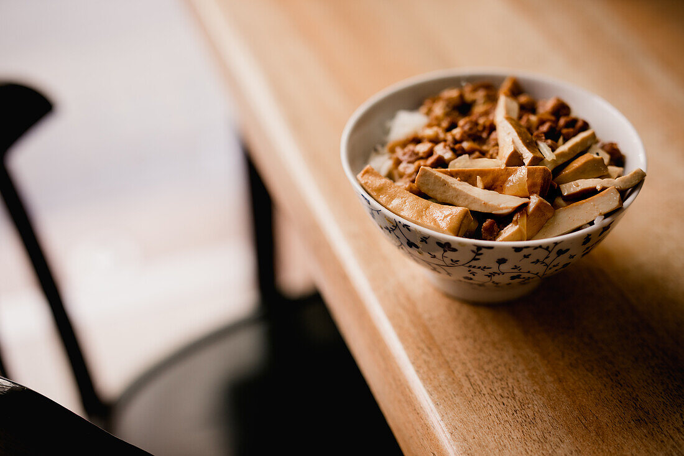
* **measured distance the browned tofu slice at [416, 206] to the bowl rim at [482, 72] (meters):** 0.104
* **the bowl rim at [482, 72] distance from viewpoint (meters):** 0.368
* **longer object the food in bowl at [497, 165] vs the browned tofu slice at [416, 206]:** food in bowl
* **length of the bowl rim at [482, 72] (meters):** 0.138
